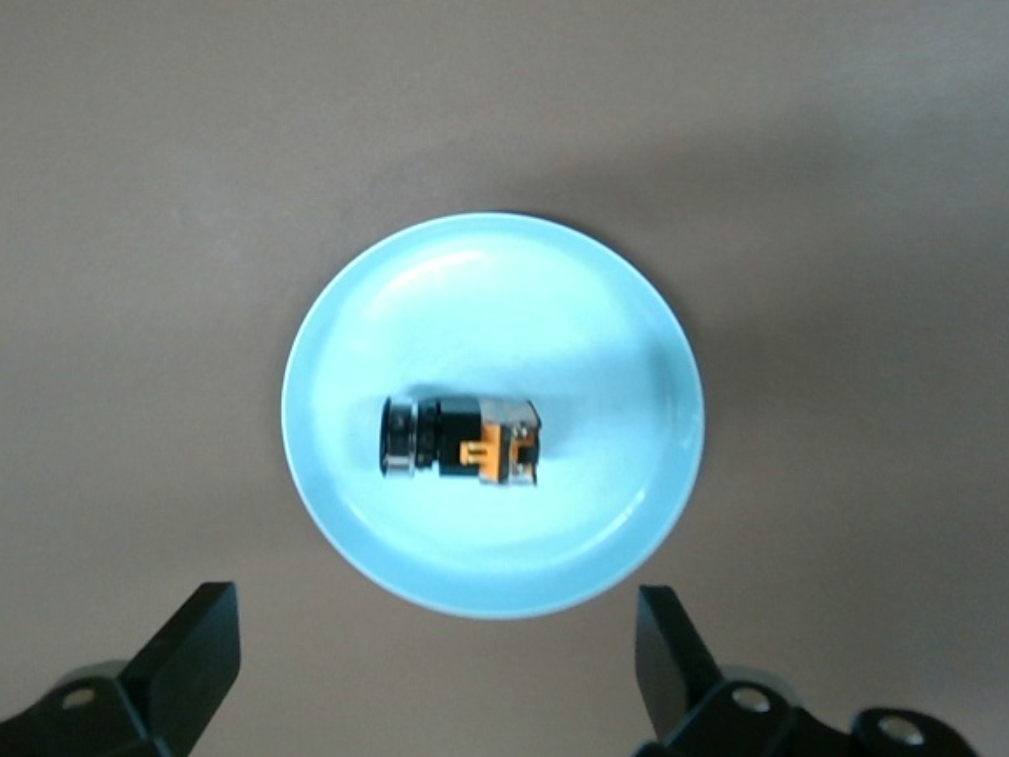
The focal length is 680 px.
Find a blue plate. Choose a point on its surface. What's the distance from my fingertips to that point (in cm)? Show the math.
Where the fingertips would meet: pixel (436, 622), depth ≈ 16.4 cm
Blue plate: pixel (483, 305), depth ≈ 29.6 cm
Ahead = object depth − fingertip depth = 29.6 − 16.4 = 13.2 cm
Right of the fingertips ≈ 1.2 cm
Down from the fingertips ≈ -8.9 cm
Total distance = √(ahead² + right² + down²) = √(13.2² + 1.2² + (-8.9)²) = 16.0 cm
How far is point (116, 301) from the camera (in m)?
0.318
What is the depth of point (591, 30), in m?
0.274
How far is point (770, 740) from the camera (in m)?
0.095
